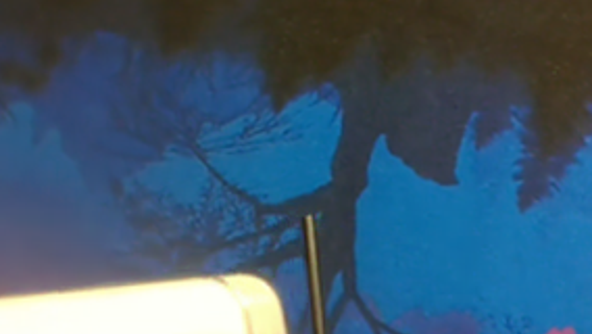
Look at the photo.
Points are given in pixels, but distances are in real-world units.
the point at [32, 172] distance from the point at [19, 115]: 2.3 cm.
measured depth of the point at [280, 124]: 38.1 cm.
depth at the point at [111, 186]: 37.8 cm.
sensor-to-point at [19, 115] distance: 38.1 cm.
the point at [32, 172] range from camera: 37.8 cm.
spatial distance the point at [111, 186] to the point at [332, 67]: 10.1 cm.
camera-to-point at [534, 44] distance: 38.5 cm.
